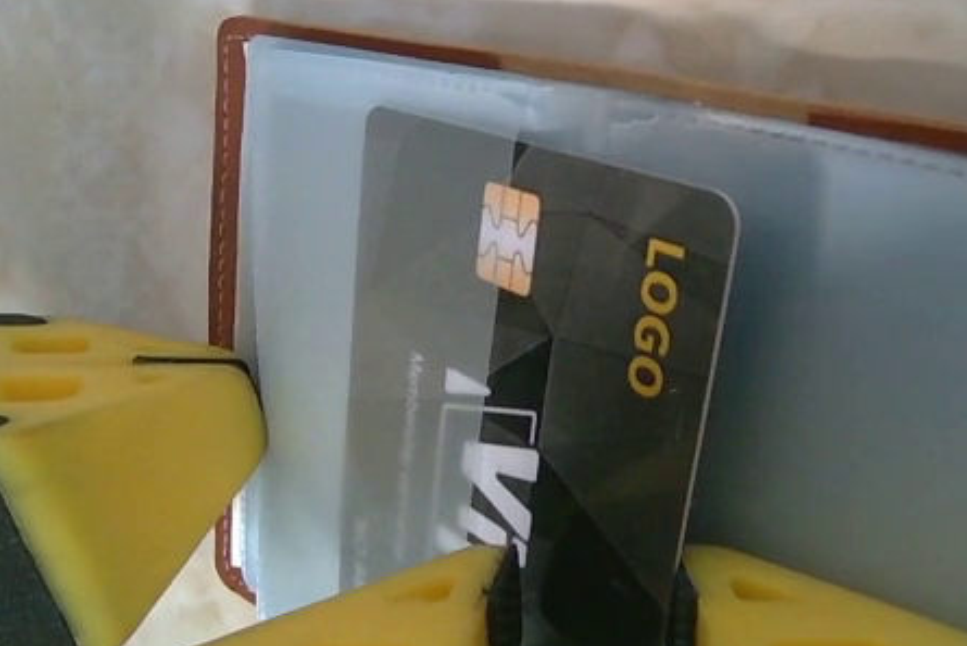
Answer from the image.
The vertical component of the dark VIP card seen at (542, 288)'s offset from the gripper axis, in the wrist image, is 0.03 m up.
